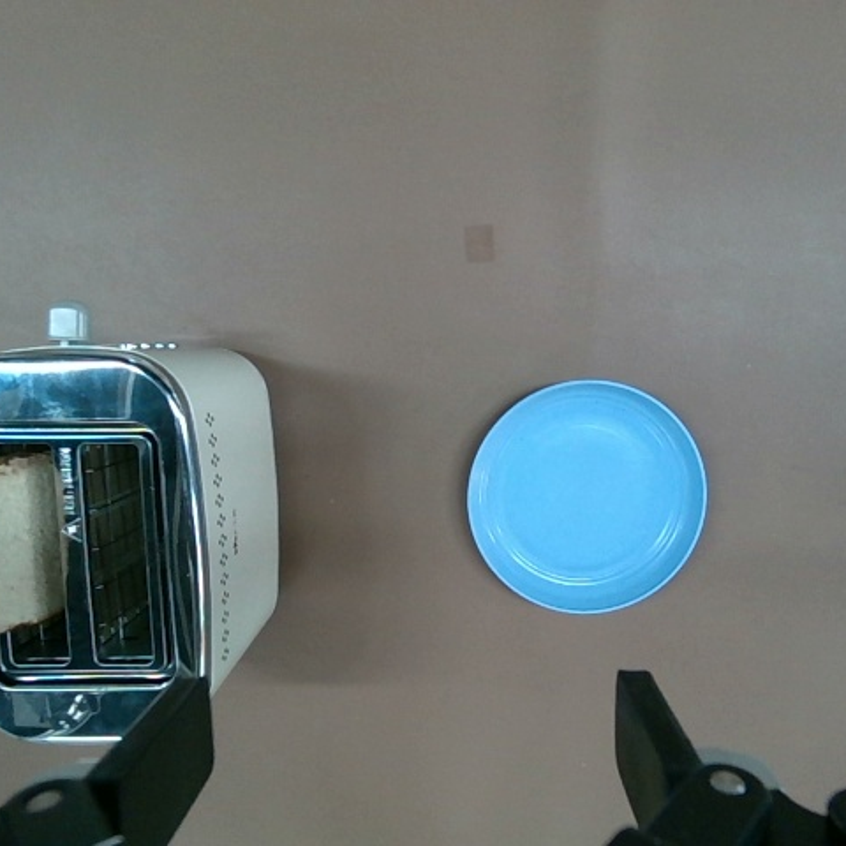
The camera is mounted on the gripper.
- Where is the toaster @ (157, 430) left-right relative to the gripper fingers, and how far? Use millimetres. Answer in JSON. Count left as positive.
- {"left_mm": 168}
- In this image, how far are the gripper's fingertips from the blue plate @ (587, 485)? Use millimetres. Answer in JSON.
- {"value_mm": 432}
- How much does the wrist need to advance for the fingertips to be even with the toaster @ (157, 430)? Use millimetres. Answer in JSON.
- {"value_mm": 237}
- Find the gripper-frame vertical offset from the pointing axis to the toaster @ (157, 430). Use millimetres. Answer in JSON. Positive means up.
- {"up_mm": 41}
